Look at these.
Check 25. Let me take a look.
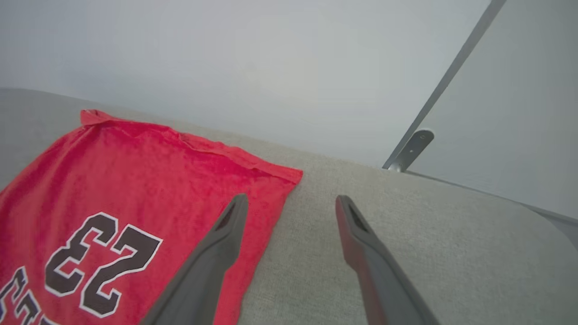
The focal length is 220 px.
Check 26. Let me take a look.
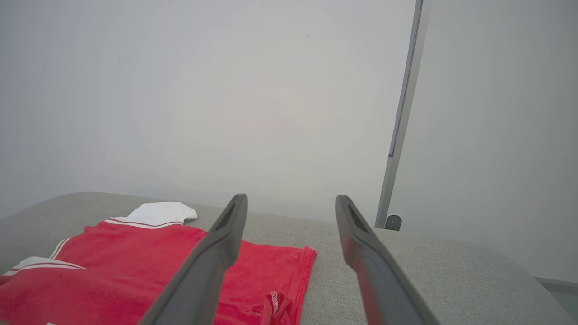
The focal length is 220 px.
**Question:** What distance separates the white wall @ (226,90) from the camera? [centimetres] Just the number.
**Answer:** 57.7

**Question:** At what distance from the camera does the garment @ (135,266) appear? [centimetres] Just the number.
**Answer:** 32.5

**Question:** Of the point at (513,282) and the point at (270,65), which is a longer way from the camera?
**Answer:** point at (270,65)

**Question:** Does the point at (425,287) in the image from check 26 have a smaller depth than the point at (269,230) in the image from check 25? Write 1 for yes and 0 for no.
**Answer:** 0

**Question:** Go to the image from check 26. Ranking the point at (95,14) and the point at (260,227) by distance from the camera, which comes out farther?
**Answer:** point at (95,14)

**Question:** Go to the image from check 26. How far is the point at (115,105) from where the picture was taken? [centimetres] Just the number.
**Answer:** 64.1

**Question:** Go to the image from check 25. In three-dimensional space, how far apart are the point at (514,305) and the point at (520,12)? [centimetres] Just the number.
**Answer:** 36.3

